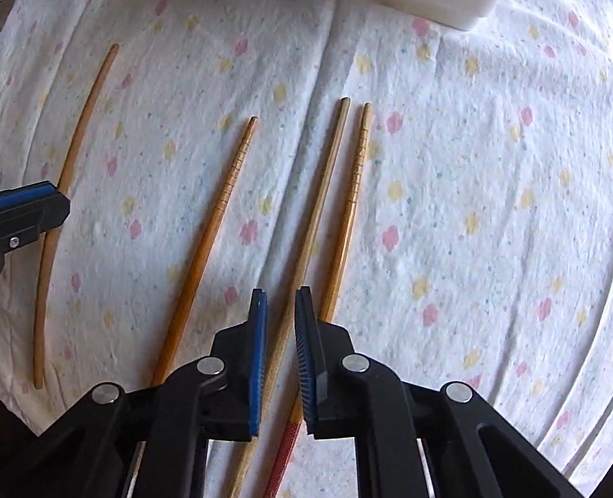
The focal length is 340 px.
> Find a red-handled chopstick. Give the pixel, then the depth in meters. Format: JSON
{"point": [346, 220], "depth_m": 0.14}
> I want to know how far the plain chopstick located at (316, 209) is from the camera. [meters] Roughly is fine. Format: JSON
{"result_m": 0.14}
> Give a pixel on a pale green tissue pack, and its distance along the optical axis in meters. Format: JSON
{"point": null, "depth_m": null}
> Can the camera see the floral tablecloth right now? Format: JSON
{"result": true}
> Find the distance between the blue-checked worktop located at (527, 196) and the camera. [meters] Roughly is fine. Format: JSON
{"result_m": null}
> Give me the range from the camera to the surface at (339, 49). [meters] Roughly is fine. Format: JSON
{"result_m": 0.13}
> Depth of the surface at (458, 442) from the viewer in meters? Roughly is fine. Format: JSON
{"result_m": 0.05}
